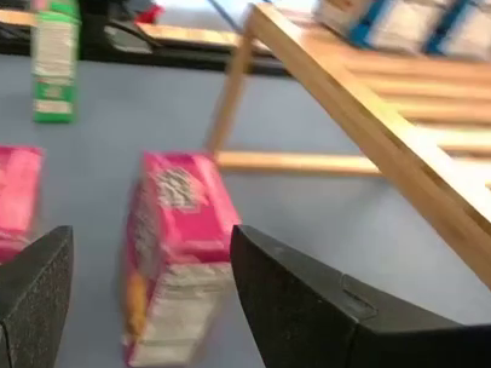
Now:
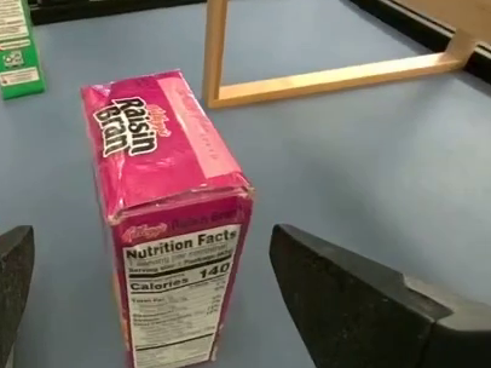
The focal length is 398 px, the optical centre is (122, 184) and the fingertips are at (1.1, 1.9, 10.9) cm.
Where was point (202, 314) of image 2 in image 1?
[193, 321]
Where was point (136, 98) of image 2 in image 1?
[182, 170]
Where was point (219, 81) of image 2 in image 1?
[220, 146]
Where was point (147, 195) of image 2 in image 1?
[189, 236]
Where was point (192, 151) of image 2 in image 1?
[217, 214]
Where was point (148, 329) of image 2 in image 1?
[157, 327]
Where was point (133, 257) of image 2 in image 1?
[169, 273]
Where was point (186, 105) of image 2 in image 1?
[215, 183]
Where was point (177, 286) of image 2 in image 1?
[187, 297]
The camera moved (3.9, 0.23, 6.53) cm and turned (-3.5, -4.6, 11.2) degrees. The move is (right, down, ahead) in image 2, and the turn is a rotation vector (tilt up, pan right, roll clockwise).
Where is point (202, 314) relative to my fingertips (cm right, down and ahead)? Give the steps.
In image 1: (193, 321)
Lens distortion: small
Corrected for the turn = (193, 321) rotated by (3.5, 4.6, -11.2) degrees = (248, 278)
Parallax in x = 248 − 202 = 46 px
Pixels from centre = 248 − 122 = 126 px
Depth = (focal length × move right − pixels from centre × move ahead) ÷ parallax = (398 × 3.9 − 126 × 6.53) ÷ 46 = (1552.2 − 822.78) ÷ 46 = 729.42 ÷ 46 = 15.9 cm
Right of the camera = (x − centre x) × depth ÷ focal length = (202 − 122) × 15.9 ÷ 398 = 3.2 cm
Down from the camera = (y − centre y) × depth ÷ focal length = (314 − 184) × 15.9 ÷ 398 = 5.2 cm
Offset = (right, down, depth) − fingertips = (3.2, 5.2, 15.9) − (1.1, 1.9, 10.9) = (2.1, 3.3, 5.0) cm
Between the fingers? no
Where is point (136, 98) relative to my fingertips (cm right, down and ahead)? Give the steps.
In image 1: (182, 170)
Lens distortion: small
Corrected for the turn = (182, 170) rotated by (3.5, 4.6, -11.2) degrees = (209, 131)
Parallax in x = 209 − 136 = 73 px
Pixels from centre = 209 − 122 = 87 px
Depth = (focal length × move right − pixels from centre × move ahead) ÷ parallax = (398 × 3.9 − 87 × 6.53) ÷ 73 = (1552.2 − 568.11) ÷ 73 = 984.09 ÷ 73 = 13.5 cm
Right of the camera = (x − centre x) × depth ÷ focal length = (136 − 122) × 13.5 ÷ 398 = 0.5 cm
Down from the camera = (y − centre y) × depth ÷ focal length = (98 − 184) × 13.5 ÷ 398 = -2.9 cm
Offset = (right, down, depth) − fingertips = (0.5, -2.9, 13.5) − (1.1, 1.9, 10.9) = (-0.6, -4.8, 2.6) cm
Between the fingers? no
